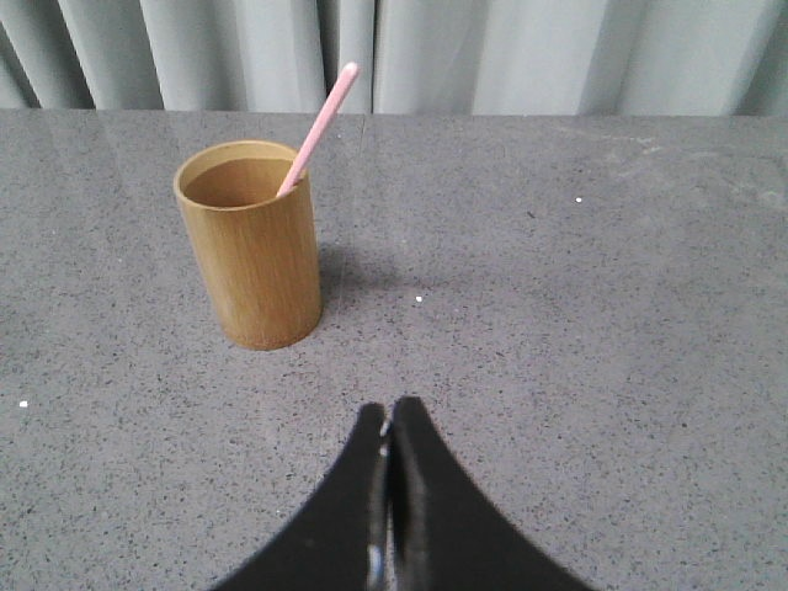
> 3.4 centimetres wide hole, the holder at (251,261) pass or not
nope
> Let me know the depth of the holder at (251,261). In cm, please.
~38.1 centimetres
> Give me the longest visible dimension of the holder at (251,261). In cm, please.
~14.5 centimetres
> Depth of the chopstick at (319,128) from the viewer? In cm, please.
~33.3 centimetres
